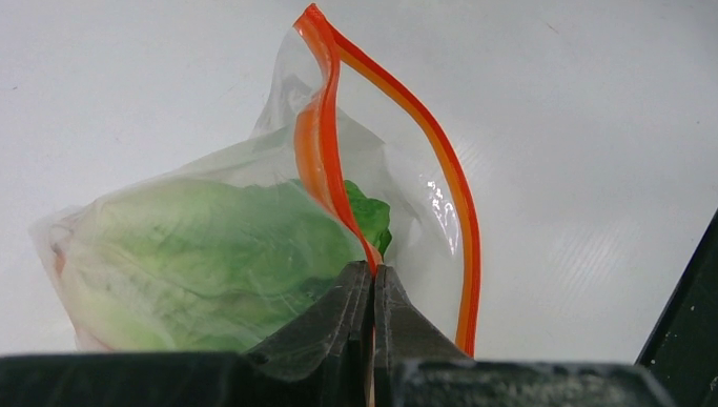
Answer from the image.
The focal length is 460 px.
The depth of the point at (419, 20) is 438 mm.
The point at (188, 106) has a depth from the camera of 389 mm.
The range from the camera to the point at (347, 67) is 412 mm.
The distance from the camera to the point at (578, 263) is 345 mm.
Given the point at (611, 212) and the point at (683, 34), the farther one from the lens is the point at (683, 34).
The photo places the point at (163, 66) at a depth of 404 mm.
